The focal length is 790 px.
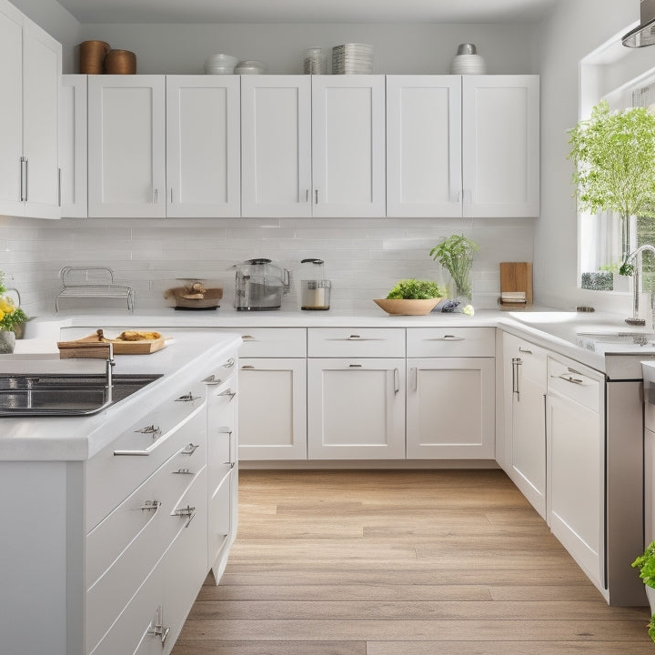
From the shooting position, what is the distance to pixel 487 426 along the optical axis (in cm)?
437

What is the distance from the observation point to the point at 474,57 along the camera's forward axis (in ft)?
15.4

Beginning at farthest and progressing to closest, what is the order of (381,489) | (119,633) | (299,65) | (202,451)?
1. (299,65)
2. (381,489)
3. (202,451)
4. (119,633)

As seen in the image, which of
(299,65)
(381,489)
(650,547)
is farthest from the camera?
(299,65)

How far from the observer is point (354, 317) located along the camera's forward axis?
445 cm

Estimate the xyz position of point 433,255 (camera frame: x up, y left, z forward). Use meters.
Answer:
(0.46, -0.67, 4.96)

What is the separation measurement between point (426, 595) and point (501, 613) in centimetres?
28

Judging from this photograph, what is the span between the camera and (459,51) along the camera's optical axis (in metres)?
4.77

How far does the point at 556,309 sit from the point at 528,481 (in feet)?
4.26

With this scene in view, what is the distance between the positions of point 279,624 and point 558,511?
1228mm

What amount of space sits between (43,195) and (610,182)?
275 cm

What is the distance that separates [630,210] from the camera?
10.9 feet

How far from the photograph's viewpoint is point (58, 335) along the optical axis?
13.2 ft

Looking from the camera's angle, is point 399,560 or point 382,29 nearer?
point 399,560

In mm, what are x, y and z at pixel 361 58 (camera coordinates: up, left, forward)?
(1601, -203, 4686)

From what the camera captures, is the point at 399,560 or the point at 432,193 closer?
the point at 399,560

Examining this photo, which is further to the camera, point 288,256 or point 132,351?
point 288,256

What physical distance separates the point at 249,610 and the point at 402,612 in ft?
1.71

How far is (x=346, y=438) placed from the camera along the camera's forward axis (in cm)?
440

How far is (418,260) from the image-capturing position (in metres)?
5.05

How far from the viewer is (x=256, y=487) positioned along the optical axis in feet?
13.9

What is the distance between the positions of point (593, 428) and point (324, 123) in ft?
8.66

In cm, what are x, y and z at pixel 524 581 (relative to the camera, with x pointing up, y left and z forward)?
(-95, -74, 295)
